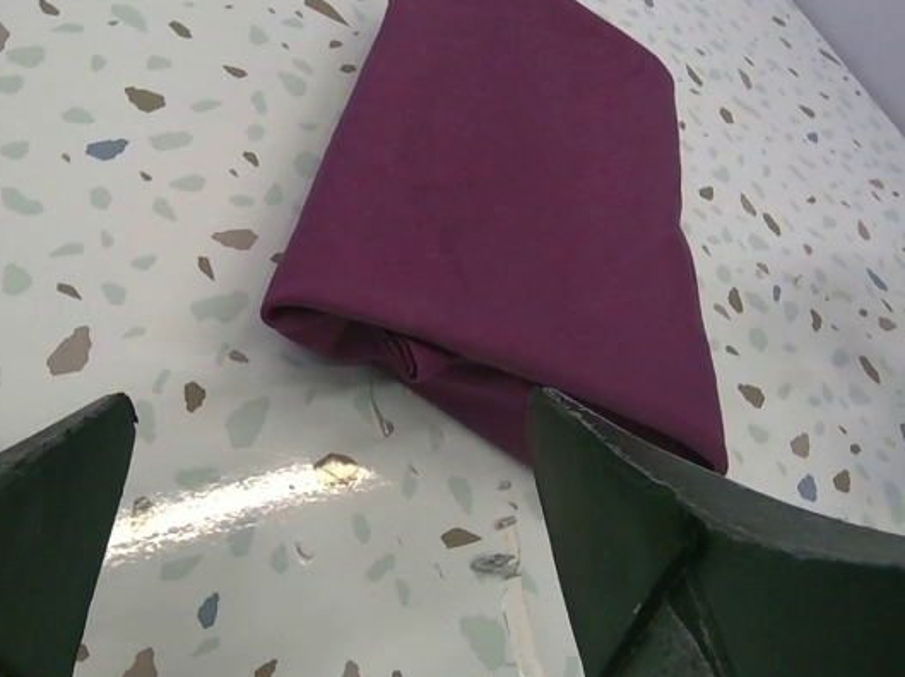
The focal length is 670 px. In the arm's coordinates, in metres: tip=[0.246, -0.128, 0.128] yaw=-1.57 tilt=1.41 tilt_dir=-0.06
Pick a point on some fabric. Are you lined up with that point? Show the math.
Fabric: pixel (488, 248)
Where the gripper would land, going straight down: (227, 524)
Offset right in the image ≈ 0.086 m
Offset up in the image ≈ 0.105 m
Image right, in the arm's axes = (cos(yaw), sin(yaw)) = (cos(-1.57), sin(-1.57)) = (0.001, -1.000)
Image up, in the arm's axes = (-sin(yaw), cos(yaw)) = (1.000, 0.001)
Move = offset right × image right + offset up × image up = 0.086 × (0.001, -1.000) + 0.105 × (1.000, 0.001) = (0.105, -0.086) m
New position = tip + move = (0.246, -0.128) + (0.105, -0.086) = (0.351, -0.214) m
Distance to move = √(0.105² + (-0.086)²) = 0.136 m
Lined up (within 0.02 m)? 0.136 ≥ 0.02, so no
